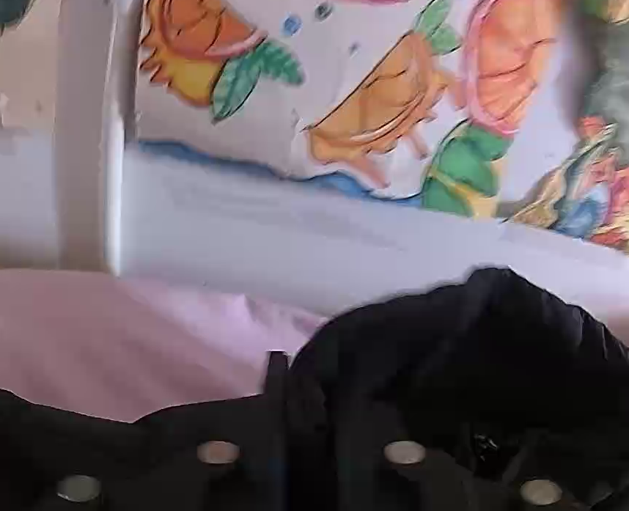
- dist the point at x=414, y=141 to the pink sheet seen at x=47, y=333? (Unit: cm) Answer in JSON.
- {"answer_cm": 24.2}
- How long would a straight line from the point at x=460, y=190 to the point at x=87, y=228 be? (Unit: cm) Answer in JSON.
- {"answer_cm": 25.9}
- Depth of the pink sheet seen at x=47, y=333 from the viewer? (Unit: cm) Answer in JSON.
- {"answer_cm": 21.1}
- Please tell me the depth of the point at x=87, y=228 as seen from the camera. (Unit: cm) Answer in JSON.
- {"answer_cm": 28.8}
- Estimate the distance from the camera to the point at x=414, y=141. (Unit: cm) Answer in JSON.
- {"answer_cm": 26.9}
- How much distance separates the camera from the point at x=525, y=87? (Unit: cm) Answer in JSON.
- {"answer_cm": 25.2}
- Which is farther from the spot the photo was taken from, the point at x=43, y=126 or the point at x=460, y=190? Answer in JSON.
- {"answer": "point at x=460, y=190"}
